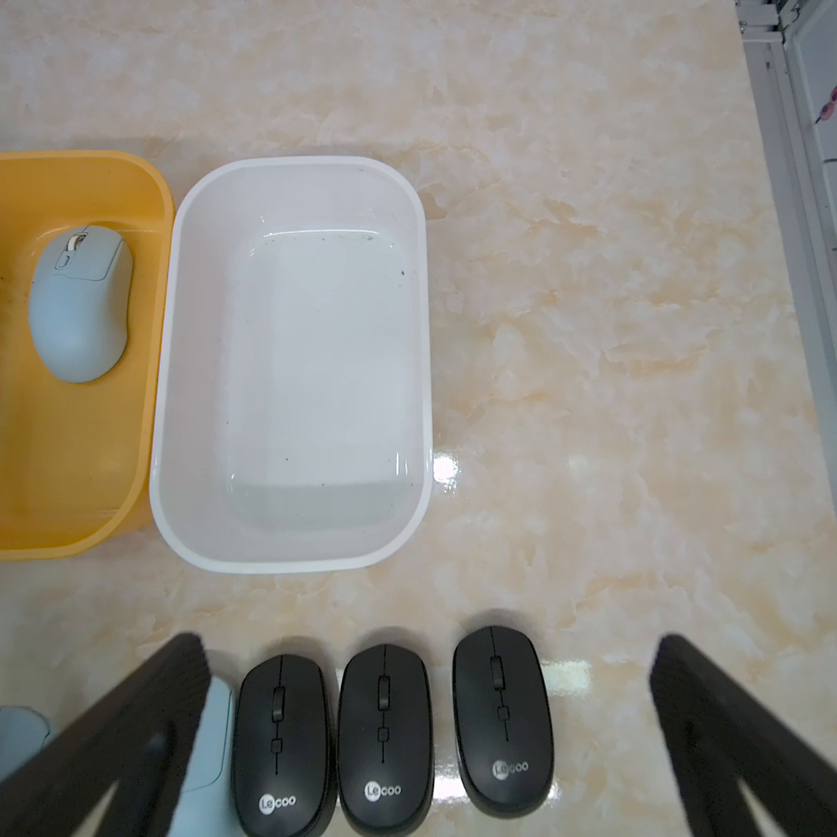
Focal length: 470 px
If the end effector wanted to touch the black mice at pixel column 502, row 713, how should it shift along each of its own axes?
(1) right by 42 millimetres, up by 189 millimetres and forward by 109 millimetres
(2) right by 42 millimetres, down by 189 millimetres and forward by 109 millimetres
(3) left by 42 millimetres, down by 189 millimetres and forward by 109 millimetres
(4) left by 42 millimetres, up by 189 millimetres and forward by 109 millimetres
(2)
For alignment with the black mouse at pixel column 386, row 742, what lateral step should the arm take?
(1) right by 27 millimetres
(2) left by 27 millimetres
(2)
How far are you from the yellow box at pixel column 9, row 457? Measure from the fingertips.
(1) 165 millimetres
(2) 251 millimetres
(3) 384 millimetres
(3)
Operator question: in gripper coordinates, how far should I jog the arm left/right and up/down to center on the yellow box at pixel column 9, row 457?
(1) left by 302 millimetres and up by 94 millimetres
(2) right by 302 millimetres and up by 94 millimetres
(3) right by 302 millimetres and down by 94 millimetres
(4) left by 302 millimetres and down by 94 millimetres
(4)
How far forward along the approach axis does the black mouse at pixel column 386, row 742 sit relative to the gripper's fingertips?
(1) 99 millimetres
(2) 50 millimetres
(1)
